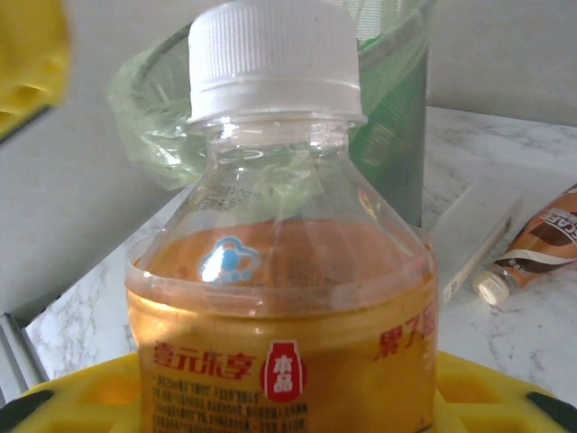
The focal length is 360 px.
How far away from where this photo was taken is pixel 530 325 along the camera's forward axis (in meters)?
0.343

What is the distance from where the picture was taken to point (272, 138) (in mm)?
61

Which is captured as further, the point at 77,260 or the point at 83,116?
the point at 77,260

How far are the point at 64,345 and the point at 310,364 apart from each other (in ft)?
1.947

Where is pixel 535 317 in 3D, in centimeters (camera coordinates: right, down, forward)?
(24.4, 9.6, 34.7)

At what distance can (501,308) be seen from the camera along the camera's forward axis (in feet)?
1.186

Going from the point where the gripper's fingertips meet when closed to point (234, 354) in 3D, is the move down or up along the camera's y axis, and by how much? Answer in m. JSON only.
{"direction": "up", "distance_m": 0.019}

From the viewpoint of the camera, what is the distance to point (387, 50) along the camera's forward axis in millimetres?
214

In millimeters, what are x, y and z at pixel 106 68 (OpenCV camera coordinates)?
(-300, -250, 581)

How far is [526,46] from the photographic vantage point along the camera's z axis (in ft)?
1.587

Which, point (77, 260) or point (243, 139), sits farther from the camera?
point (77, 260)

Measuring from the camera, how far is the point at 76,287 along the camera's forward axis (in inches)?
23.12

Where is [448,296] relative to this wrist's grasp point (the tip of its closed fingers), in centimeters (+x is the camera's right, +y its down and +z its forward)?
(16.3, 4.3, 26.8)

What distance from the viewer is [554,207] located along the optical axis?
35.7 cm

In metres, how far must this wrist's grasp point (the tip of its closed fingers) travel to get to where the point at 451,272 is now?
0.307

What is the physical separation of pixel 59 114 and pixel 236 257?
64.0 cm

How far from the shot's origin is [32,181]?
55.8 centimetres

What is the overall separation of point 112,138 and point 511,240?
0.633m

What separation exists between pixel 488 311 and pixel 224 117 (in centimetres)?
39.0

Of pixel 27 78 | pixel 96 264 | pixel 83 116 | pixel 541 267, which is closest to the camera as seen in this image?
pixel 27 78

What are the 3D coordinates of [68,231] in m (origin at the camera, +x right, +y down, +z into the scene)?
(-0.390, 0.021, 0.626)

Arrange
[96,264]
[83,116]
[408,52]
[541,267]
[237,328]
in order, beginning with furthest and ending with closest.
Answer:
[96,264] → [83,116] → [541,267] → [408,52] → [237,328]

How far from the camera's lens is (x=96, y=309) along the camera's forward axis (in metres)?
0.538

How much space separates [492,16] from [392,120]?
0.360 meters

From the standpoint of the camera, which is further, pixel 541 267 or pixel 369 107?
pixel 541 267

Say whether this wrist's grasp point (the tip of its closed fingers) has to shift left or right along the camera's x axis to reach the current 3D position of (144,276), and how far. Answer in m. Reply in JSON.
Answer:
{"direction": "left", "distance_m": 0.021}

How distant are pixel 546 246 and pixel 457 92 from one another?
0.351m
